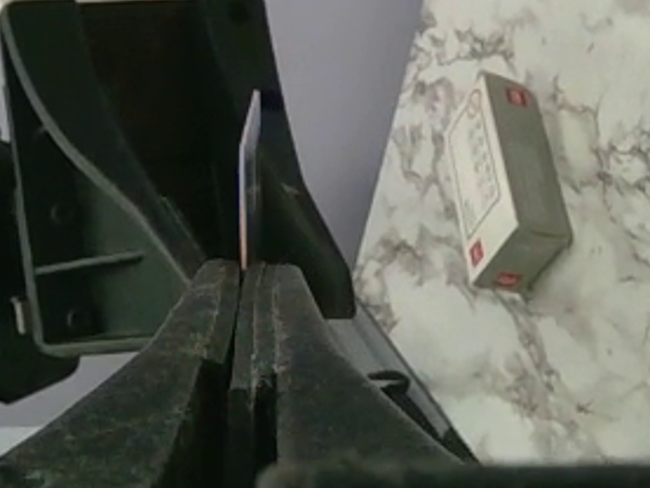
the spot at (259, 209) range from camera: 0.27 m.
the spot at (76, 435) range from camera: 0.08 m.
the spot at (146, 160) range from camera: 0.30 m.
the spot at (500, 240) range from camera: 0.54 m.
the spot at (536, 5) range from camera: 0.61 m.
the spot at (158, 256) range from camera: 0.25 m.
